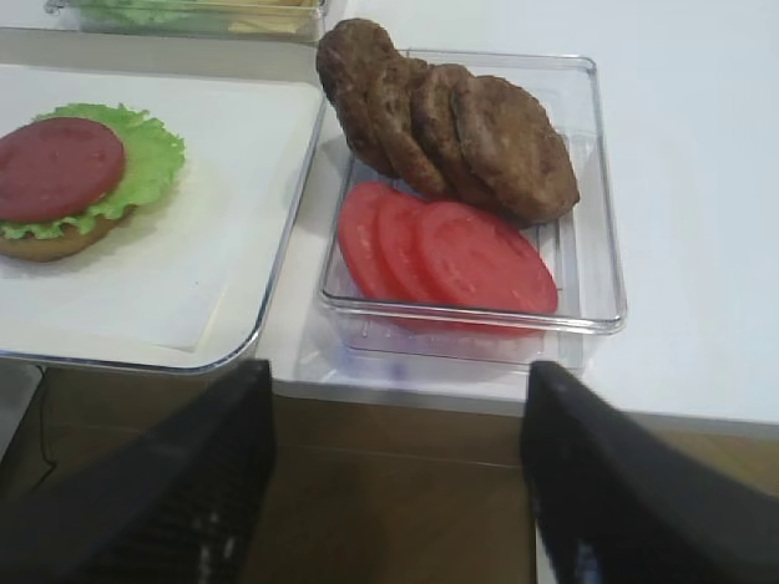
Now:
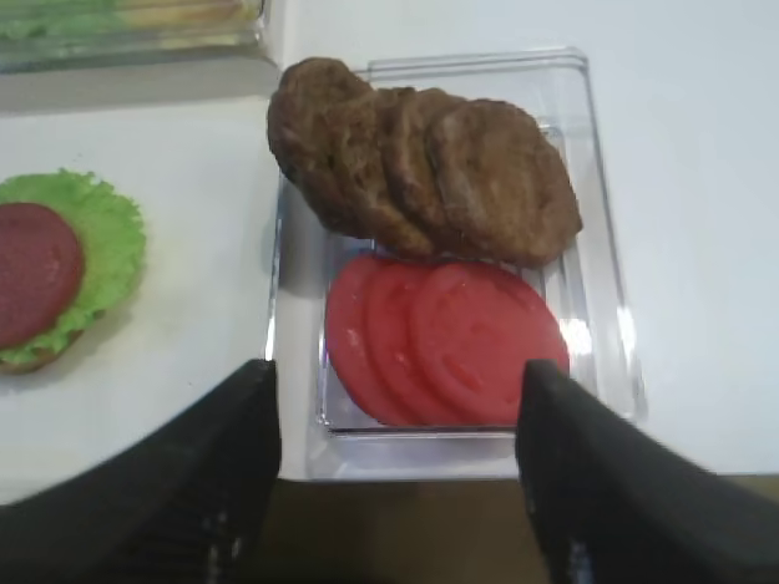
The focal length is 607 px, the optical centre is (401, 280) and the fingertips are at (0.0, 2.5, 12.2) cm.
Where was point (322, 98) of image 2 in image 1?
[366, 48]
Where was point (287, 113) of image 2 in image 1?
[337, 42]
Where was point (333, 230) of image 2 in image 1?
[357, 154]
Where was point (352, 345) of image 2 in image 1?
[360, 238]
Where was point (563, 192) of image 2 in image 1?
[565, 169]
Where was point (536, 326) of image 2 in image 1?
[529, 270]
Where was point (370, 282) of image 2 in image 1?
[383, 199]
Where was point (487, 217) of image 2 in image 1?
[497, 155]
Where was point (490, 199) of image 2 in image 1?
[501, 146]
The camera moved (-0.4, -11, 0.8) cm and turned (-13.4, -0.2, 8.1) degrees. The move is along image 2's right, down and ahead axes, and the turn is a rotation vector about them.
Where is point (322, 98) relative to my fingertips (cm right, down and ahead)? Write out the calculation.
In image 1: (366, 48)
Lens distortion: small
With the camera's turn undone = (366, 48) rotated by (13.4, 0.2, -8.1) degrees = (316, -125)
Disparity in y = -125 - 98 = -223 px
Pixels from centre = -125 - 280 = -405 px
Depth = (focal length · move down - pixels from centre · move ahead) / disparity = (607 · (-11) - (-405) · 0.8) / (-223) = (-6677 - (-324)) / (-223) = -6353 / (-223) = 28.5 cm
Right of the camera = (x - centre x) · depth / focal length = (322 - 401) · 28.5 / 607 = -3.7 cm
Down from the camera = (y - centre y) · depth / focal length = (98 - 280) · 28.5 / 607 = -8.5 cm
Offset = (right, down, depth) - fingertips = (-3.7, -8.5, 28.5) - (0.0, 2.5, 12.2) = (-3.7, -11.0, 16.3) cm
Between the fingers? no
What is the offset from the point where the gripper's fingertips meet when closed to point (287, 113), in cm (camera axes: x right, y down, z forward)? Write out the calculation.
In image 1: (337, 42)
Lens distortion: small
With the camera's turn undone = (337, 42) rotated by (13.4, 0.2, -8.1) degrees = (283, -128)
Disparity in y = -128 - 113 = -241 px
Pixels from centre = -128 - 280 = -408 px
Depth = (focal length · move down - pixels from centre · move ahead) / disparity = (607 · (-11) - (-408) · 0.8) / (-241) = (-6677 - (-326.4)) / (-241) = -6350.6 / (-241) = 26.4 cm
Right of the camera = (x - centre x) · depth / focal length = (287 - 401) · 26.4 / 607 = -5.0 cm
Down from the camera = (y - centre y) · depth / focal length = (113 - 280) · 26.4 / 607 = -7.3 cm
Offset = (right, down, depth) - fingertips = (-5.0, -7.3, 26.4) - (0.0, 2.5, 12.2) = (-5.0, -9.8, 14.2) cm
Between the fingers? no
